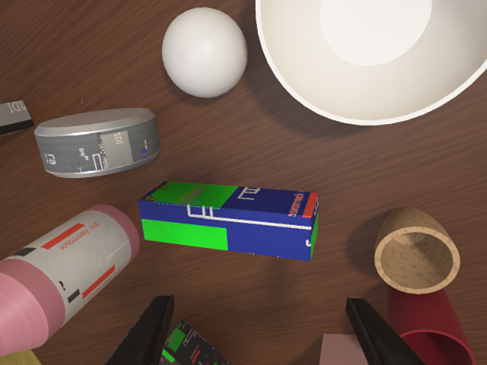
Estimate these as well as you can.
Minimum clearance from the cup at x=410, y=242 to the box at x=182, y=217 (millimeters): 42
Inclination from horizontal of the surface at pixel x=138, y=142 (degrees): 75
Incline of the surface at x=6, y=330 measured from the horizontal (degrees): 57
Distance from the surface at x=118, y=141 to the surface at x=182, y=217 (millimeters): 75
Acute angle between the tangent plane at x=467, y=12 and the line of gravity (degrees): 24
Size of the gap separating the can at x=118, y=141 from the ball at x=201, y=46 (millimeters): 33
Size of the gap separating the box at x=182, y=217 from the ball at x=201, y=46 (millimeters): 77
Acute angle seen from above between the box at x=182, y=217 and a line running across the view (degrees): 3
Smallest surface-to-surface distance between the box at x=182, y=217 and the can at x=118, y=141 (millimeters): 31
